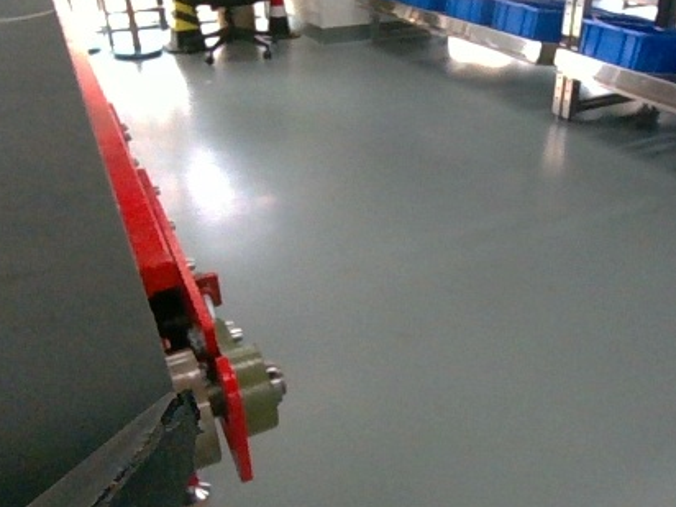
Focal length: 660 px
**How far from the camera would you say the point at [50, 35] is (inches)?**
approximately 53.0 in

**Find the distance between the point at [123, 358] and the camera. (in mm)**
approximately 467 mm

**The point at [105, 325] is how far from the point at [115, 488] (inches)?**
approximately 17.4 in

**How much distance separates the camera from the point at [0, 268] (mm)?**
approximately 574 mm

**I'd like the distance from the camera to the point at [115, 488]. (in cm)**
approximately 7.9 cm

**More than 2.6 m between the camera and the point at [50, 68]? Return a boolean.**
false

